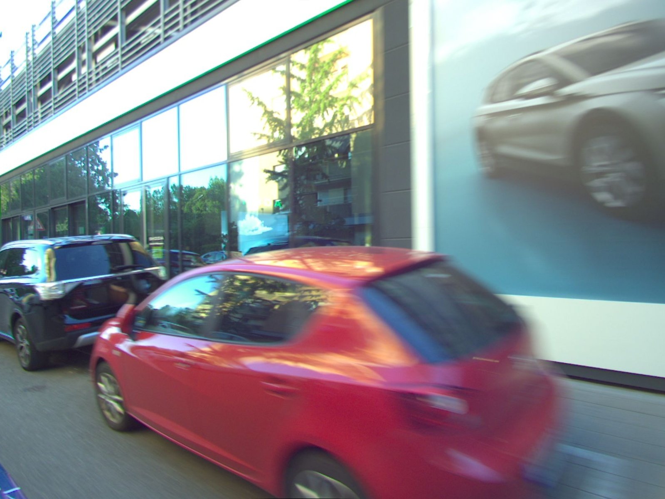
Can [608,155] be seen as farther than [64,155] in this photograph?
No

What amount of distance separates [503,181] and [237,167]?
36423 millimetres

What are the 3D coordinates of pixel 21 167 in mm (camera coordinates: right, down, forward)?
(-12737, -3262, 16194)

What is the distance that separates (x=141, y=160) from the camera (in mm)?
9955

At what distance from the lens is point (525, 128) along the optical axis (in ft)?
14.9

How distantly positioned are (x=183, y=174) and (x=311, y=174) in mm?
15524

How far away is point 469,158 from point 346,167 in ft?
72.6

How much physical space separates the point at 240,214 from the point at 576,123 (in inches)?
1424

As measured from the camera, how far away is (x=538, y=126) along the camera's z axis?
446cm

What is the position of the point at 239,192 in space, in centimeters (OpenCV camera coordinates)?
(-881, -520, 3863)

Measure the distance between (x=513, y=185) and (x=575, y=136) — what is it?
708mm

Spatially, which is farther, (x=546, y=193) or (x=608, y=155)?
(x=546, y=193)

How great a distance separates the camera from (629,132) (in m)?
3.98

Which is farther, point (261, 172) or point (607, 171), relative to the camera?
point (261, 172)

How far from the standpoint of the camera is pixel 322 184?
28.1 m

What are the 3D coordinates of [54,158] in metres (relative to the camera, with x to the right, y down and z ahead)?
(-9.74, -3.08, 13.90)

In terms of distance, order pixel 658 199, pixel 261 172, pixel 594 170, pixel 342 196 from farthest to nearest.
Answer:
pixel 261 172 > pixel 342 196 > pixel 594 170 > pixel 658 199

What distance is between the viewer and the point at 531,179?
175 inches

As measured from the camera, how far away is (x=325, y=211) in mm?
25261

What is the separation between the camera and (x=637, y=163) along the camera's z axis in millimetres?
3940

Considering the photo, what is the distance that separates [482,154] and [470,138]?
0.94 ft

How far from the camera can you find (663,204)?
3.85 m

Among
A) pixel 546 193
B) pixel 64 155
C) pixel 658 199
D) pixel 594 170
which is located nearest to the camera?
pixel 658 199
